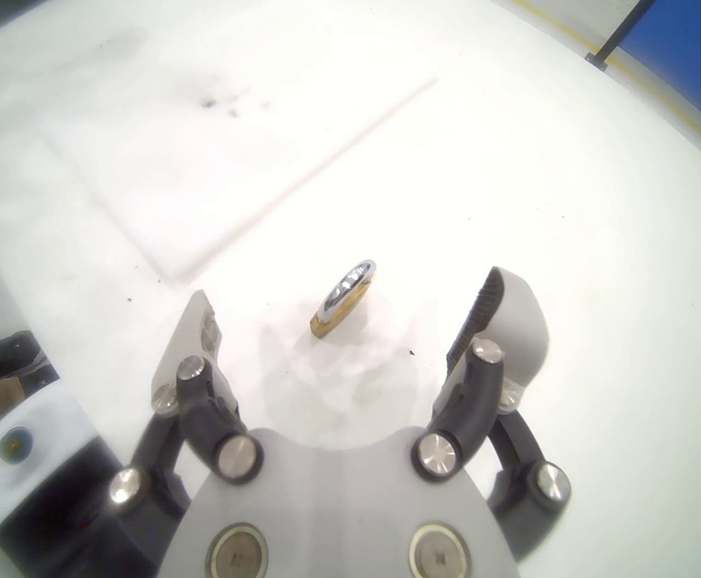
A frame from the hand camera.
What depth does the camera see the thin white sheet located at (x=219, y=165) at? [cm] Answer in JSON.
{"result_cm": 19.9}
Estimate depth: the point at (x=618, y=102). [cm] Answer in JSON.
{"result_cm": 26.8}
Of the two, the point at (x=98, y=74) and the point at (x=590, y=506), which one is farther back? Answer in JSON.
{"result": "point at (x=98, y=74)"}
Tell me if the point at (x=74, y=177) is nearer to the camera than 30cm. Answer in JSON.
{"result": true}
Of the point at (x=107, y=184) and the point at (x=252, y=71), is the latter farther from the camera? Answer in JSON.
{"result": true}
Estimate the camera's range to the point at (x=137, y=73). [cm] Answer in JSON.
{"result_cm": 22.2}
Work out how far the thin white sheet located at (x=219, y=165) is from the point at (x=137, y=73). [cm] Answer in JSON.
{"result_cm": 13.8}
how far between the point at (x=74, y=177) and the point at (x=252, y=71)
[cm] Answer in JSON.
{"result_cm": 17.2}
